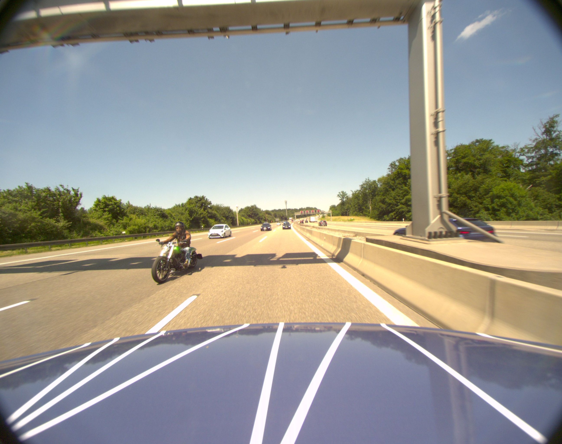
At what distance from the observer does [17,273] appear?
24.8 feet

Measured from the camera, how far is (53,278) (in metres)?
6.63

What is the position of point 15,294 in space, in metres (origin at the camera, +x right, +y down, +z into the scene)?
(-6.97, 1.82, 5.15)

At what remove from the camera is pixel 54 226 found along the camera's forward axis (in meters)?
19.7

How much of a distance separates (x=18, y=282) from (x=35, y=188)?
21823 mm

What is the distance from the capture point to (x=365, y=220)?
59.6 metres

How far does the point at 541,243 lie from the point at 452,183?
197 feet

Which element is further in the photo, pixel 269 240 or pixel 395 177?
pixel 395 177

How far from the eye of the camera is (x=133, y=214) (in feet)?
109

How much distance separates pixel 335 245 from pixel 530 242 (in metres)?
5.56

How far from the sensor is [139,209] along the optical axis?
34.2 meters

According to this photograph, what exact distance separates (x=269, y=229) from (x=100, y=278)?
29.9 meters

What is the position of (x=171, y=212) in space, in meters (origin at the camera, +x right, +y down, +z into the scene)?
(-23.12, -2.43, 41.17)

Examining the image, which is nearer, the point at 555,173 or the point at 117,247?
the point at 117,247

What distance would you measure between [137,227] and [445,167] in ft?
281

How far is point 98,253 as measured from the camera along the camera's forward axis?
1286 centimetres

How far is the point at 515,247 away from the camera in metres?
5.86

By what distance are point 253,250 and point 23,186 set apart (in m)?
26.0

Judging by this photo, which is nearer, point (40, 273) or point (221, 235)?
point (40, 273)

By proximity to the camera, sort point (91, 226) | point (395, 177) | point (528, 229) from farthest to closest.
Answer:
1. point (395, 177)
2. point (91, 226)
3. point (528, 229)

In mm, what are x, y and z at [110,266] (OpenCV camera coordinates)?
(-7339, 1789, 8450)

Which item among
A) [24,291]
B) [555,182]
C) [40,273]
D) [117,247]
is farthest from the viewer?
[555,182]

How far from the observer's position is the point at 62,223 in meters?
20.4
